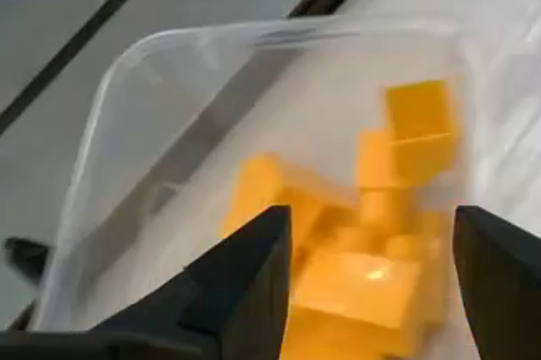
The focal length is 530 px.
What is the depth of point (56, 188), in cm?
152.0
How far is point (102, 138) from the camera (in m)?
0.304
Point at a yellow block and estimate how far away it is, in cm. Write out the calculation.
Position in the image: (423, 120)
Edge pixels: (392, 138), (455, 128)
Size in pixels = √((455 - 392)² + (138 - 128)²) = 64 px
Real size ≈ 2.9 cm
Distance from the camera = focal length · real size / size in pixels = 530 · 2.9 / 64 = 24.0 cm
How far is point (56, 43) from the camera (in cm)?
175.9
